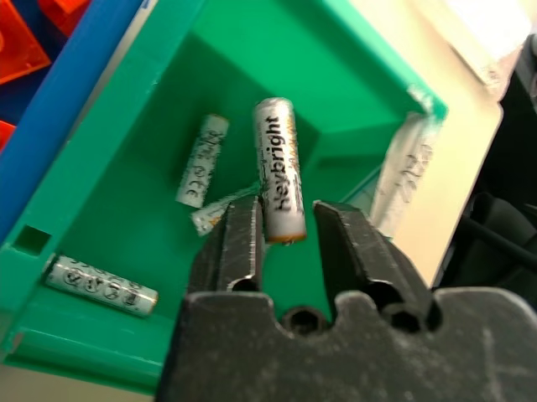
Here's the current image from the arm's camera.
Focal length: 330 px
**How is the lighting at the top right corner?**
Very bright, overexposed

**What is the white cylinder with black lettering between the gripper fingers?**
A battery

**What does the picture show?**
A black gripper is positioned around a battery over a green bin that holds other small cylindrical batteries and crumpled wrappers.

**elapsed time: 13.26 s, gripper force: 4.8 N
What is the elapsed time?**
The elapsed time is 13.26 s.

